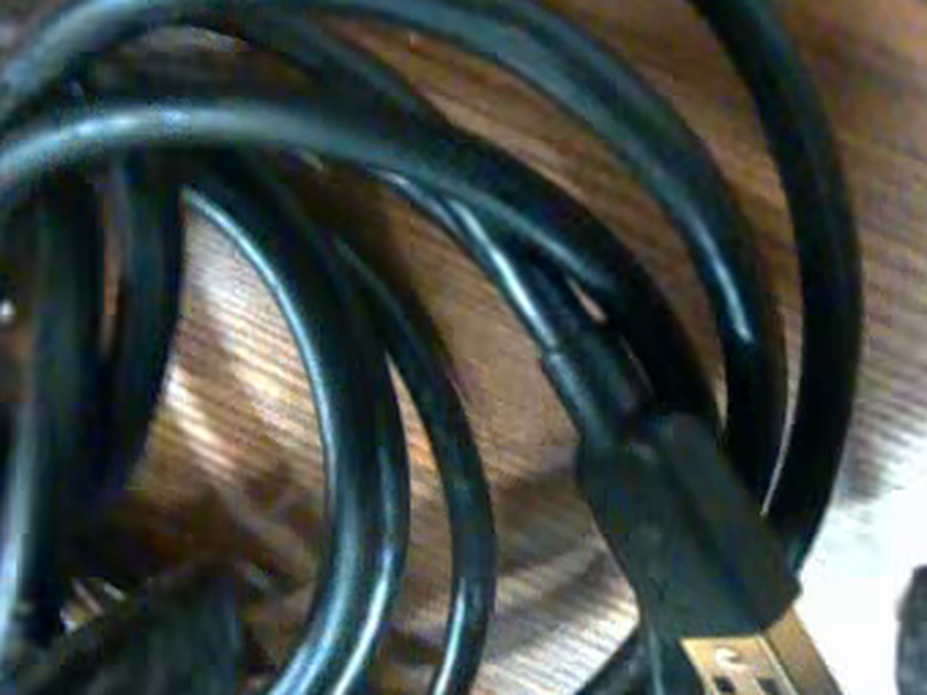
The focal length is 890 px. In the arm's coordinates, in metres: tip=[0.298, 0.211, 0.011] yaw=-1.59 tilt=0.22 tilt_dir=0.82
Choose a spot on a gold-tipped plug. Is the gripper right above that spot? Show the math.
Gold-tipped plug: at (764, 679)
Spot straight below the gripper: (604, 502)
Offset right in the picture ≈ 0.020 m
Offset up in the picture ≈ 0.000 m
Picture right, in the arm's axes = (cos(yaw), sin(yaw)) = (cos(-1.59), sin(-1.59)) = (-0.019, -1.000)
Picture up, in the arm's axes = (-sin(yaw), cos(yaw)) = (1.000, -0.019)
Move = offset right × picture right + offset up × picture up = 0.020 × (-0.019, -1.000) + 0.000 × (1.000, -0.019) = (0.000, -0.020) m
Target = tip + move = (0.298, 0.211) + (0.000, -0.020) = (0.298, 0.191) m
Distance to move = √(0.000² + (-0.020)²) = 0.02000 m
Lined up (within 0.02 m)? 0.02000 ≥ 0.02, so no
